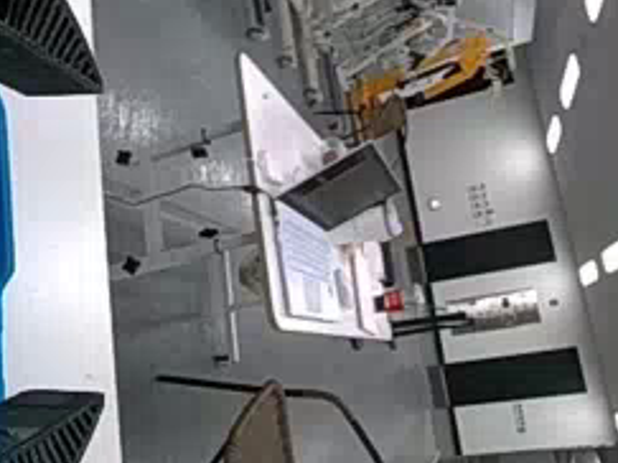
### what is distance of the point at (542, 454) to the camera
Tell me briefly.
The estimated depth of the point at (542, 454) from the camera is 874.3 cm.

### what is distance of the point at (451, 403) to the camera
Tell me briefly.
The estimated depth of the point at (451, 403) from the camera is 927.2 cm.

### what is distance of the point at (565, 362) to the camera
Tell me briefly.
The estimated depth of the point at (565, 362) from the camera is 882.7 cm.

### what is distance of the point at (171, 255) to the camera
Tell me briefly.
The estimated depth of the point at (171, 255) from the camera is 123.7 cm.

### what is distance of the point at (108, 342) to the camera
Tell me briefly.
The estimated depth of the point at (108, 342) from the camera is 48.5 cm.

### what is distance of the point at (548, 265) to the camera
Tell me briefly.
The estimated depth of the point at (548, 265) from the camera is 861.6 cm.

